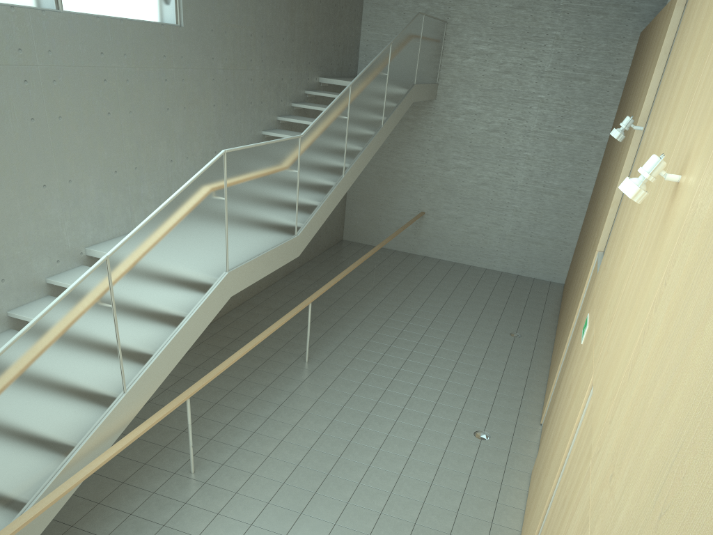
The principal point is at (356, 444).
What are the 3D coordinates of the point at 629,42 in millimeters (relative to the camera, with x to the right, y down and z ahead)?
(4404, -6473, 9533)

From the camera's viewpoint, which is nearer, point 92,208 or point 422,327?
point 92,208

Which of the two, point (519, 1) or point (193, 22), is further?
point (519, 1)

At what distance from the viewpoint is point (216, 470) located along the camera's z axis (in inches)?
222

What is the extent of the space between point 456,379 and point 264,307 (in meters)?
3.30

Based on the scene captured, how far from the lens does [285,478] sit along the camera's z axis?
18.5ft

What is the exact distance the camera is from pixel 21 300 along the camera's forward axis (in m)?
5.24

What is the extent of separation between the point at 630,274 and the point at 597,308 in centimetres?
116

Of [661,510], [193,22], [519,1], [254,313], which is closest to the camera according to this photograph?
[661,510]

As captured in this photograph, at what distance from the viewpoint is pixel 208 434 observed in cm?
613

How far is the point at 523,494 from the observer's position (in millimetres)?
5811

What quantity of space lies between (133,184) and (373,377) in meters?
3.44

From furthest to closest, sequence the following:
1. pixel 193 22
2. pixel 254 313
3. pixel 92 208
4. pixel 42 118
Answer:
pixel 254 313 > pixel 193 22 > pixel 92 208 > pixel 42 118

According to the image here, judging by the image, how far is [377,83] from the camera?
7.80 meters

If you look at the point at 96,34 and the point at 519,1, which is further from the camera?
the point at 519,1

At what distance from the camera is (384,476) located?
582 centimetres

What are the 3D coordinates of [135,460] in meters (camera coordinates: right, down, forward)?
(-2.11, 0.15, 5.64)

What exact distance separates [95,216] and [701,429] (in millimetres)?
6004

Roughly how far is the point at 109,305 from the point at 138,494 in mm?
1849

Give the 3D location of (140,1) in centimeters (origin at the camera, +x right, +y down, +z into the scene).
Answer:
(-206, -424, 566)

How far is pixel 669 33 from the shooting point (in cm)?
486

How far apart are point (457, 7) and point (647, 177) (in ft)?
32.6

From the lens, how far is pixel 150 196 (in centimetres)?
648
